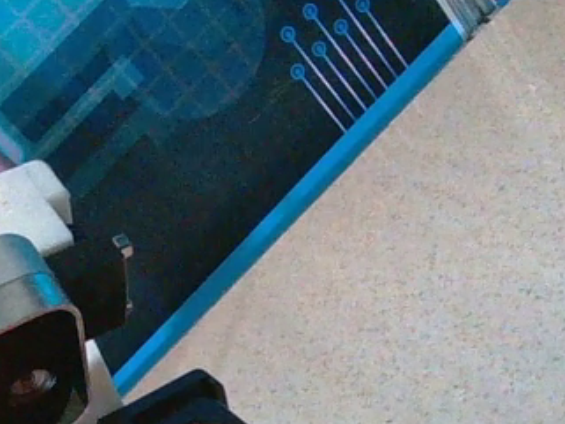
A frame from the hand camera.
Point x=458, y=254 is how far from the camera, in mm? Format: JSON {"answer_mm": 547}
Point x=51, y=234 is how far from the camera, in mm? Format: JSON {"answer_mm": 142}
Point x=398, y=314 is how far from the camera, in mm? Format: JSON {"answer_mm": 538}
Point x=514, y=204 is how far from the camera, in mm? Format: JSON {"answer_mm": 548}
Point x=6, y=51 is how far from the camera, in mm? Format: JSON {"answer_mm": 676}
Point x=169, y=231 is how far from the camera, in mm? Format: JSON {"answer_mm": 786}
